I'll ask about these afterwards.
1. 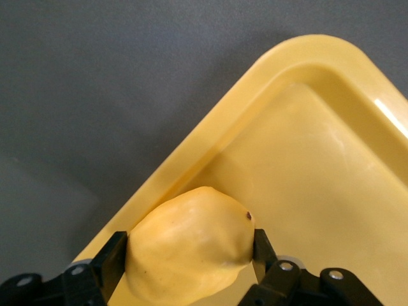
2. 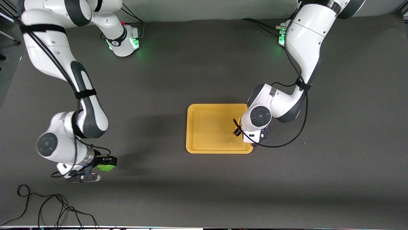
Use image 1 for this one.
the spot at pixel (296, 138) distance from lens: 15.6 cm.
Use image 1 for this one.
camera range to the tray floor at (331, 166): 15.8 cm.
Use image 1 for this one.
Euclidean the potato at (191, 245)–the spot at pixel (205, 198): 2.7 cm.
